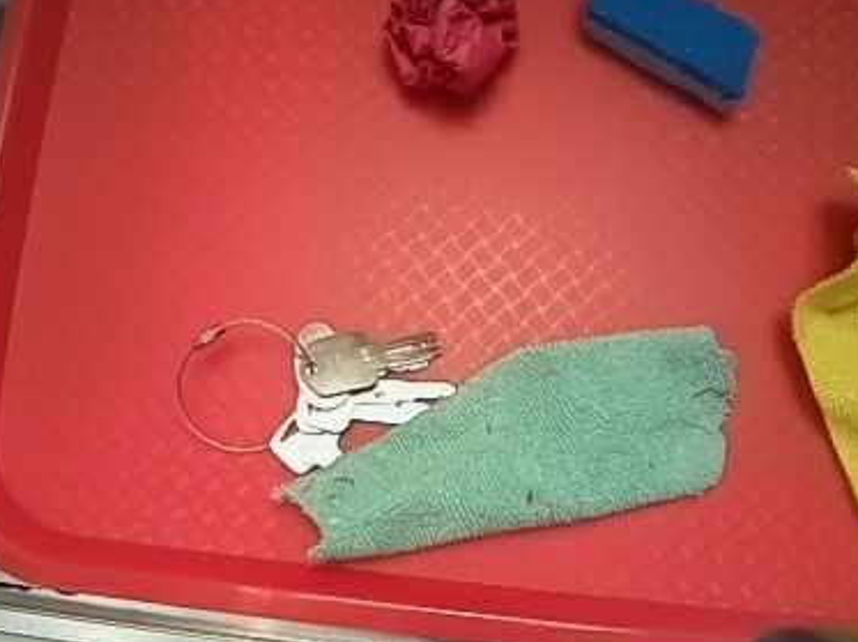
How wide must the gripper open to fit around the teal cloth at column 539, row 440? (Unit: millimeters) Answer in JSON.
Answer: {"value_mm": 66}
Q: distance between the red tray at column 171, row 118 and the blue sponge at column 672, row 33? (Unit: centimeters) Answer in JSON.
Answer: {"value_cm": 21.2}
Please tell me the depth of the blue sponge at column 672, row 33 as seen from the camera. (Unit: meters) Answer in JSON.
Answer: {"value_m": 0.303}
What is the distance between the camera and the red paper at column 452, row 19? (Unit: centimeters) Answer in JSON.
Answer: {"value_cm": 29.9}
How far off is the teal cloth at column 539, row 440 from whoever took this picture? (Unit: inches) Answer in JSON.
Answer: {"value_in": 11.8}
